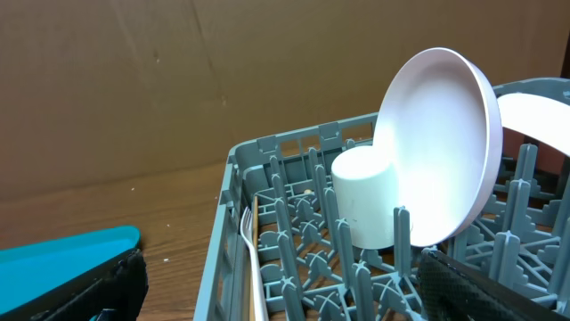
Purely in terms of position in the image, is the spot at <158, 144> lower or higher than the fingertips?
higher

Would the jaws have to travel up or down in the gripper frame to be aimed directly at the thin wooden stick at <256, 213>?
down

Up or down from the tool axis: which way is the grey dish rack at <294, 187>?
down

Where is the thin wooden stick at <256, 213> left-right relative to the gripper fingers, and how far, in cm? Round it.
left 4 cm

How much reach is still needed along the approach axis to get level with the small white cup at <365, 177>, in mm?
~156 mm

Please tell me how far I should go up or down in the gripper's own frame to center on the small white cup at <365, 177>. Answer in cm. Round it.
down 5 cm

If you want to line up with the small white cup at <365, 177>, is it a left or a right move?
right

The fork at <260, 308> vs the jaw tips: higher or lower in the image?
lower

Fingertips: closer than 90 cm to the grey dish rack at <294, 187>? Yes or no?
yes

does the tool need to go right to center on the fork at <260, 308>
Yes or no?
no

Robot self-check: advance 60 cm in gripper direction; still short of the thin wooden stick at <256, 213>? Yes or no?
no

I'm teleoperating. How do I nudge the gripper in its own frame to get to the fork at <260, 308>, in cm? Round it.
left 2 cm, down 16 cm and forward 11 cm

